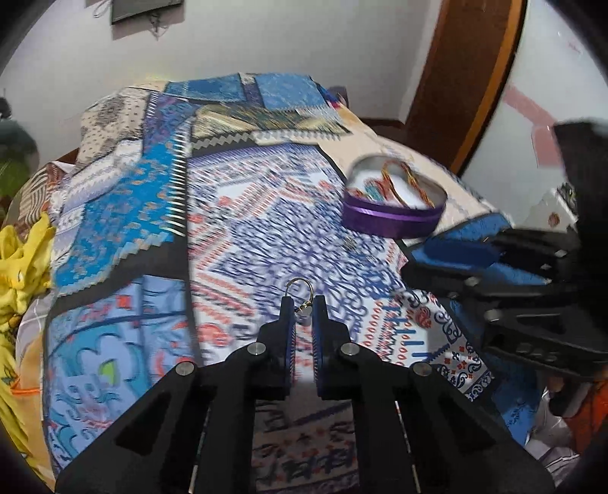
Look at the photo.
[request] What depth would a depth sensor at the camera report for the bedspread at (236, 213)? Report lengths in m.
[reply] 0.202
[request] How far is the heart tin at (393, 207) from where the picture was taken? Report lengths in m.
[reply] 0.170
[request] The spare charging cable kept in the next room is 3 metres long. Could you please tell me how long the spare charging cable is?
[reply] 3 metres
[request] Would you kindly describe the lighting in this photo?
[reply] The scene is evenly lit and bright enough to see the patterned fabric clearly.
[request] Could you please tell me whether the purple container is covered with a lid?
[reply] No, the purple container is open.
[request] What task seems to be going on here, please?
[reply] Picking up a small metal ring-like item
